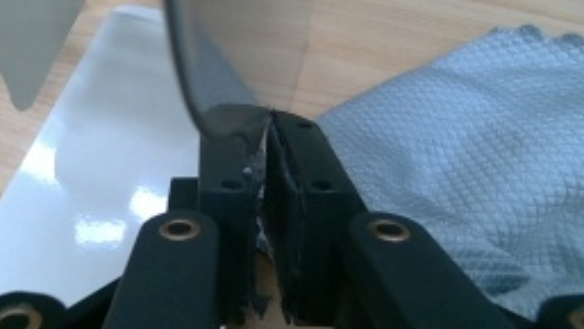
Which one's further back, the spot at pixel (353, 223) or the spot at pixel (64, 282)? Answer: The spot at pixel (64, 282) is the more distant one.
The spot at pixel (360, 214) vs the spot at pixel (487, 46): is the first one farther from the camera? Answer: No
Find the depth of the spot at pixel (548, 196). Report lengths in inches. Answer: I'd say 5.8 inches.
